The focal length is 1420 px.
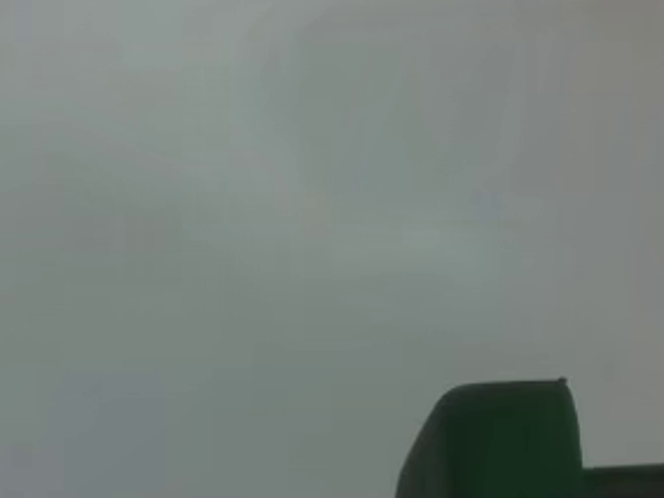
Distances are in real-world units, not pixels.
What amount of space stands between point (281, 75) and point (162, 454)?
0.327 feet

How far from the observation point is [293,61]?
35.6 cm

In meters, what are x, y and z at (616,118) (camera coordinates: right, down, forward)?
(0.065, -0.030, 0.340)

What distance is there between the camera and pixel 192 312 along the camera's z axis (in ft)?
1.090

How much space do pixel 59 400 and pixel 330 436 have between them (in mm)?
64

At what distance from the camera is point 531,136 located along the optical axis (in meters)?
0.341

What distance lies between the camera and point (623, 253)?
12.86 inches

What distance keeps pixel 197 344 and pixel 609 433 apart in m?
0.093

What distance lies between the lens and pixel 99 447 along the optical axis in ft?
1.054

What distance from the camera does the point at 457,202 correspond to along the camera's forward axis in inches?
13.24

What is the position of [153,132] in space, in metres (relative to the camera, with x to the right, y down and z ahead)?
(-0.044, -0.029, 0.353)

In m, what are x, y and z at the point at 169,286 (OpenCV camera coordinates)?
(-0.038, 0.009, 0.335)

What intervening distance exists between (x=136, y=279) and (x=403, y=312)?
6.4 cm

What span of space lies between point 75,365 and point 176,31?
9.2 centimetres

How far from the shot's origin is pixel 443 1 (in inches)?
14.09

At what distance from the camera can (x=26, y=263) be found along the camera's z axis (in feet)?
1.122

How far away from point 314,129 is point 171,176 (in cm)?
3.6

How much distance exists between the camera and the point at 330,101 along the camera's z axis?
35.0cm
